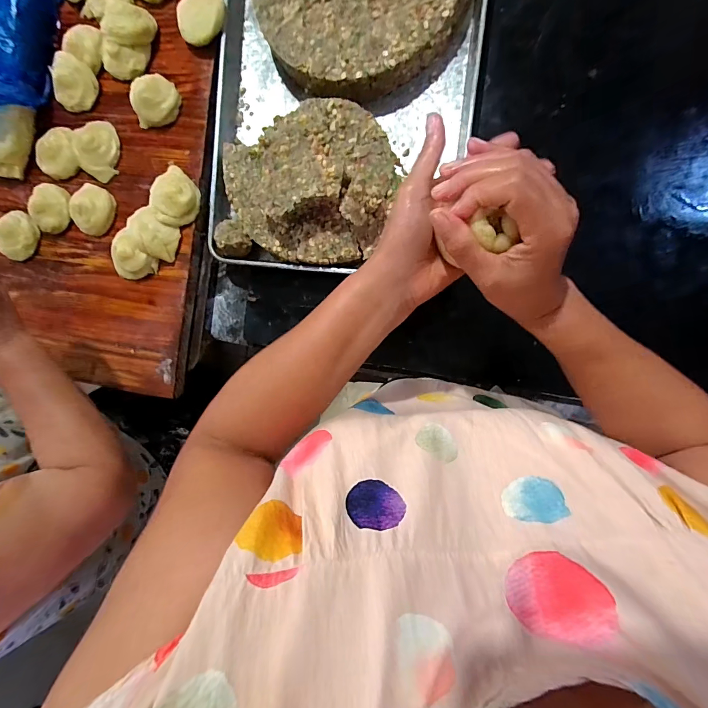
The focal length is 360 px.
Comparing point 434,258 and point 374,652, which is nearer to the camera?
point 374,652

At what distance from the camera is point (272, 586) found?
167mm

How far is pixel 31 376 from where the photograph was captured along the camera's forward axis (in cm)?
43.6

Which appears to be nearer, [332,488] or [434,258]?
[332,488]

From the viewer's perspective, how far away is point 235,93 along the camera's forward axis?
613mm

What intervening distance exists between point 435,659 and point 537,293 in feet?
0.773

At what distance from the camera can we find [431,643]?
0.156 m

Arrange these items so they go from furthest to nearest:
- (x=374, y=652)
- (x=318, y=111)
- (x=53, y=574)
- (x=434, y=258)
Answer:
(x=318, y=111), (x=53, y=574), (x=434, y=258), (x=374, y=652)

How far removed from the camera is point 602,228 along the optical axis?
0.586 meters

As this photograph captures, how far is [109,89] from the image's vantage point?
2.109ft

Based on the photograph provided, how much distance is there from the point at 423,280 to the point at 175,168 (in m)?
0.523

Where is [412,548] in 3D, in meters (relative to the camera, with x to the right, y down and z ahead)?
(0.031, 0.103, 0.191)

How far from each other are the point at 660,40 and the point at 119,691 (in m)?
0.896

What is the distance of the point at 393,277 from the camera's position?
280mm

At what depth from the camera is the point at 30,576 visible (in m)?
0.347

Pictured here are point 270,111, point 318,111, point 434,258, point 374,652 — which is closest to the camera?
point 374,652

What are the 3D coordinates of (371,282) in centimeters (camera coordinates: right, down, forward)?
(1.4, -5.6, 28.1)

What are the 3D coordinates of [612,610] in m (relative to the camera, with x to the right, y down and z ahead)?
(0.117, 0.116, 0.163)

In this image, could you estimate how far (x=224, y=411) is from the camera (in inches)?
11.72

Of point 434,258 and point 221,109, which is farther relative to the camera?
point 221,109

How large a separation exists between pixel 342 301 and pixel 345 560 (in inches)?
7.02

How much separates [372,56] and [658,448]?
61.0 centimetres

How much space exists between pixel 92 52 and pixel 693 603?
95.7 centimetres
